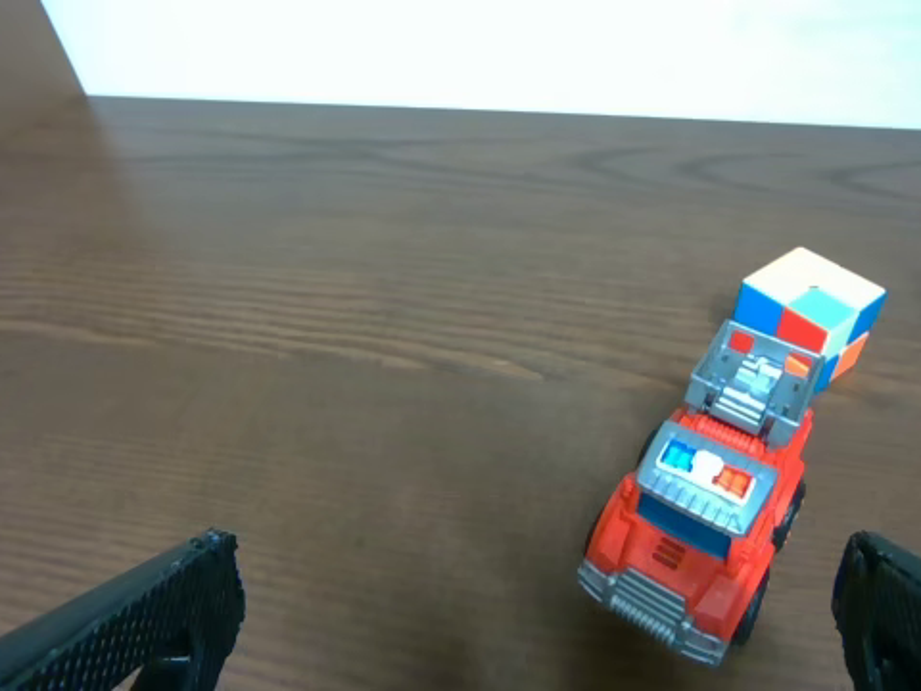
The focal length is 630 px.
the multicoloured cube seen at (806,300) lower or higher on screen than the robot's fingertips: Higher.
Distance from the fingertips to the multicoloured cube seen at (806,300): 24.6 cm.
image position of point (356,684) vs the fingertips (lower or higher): Lower.
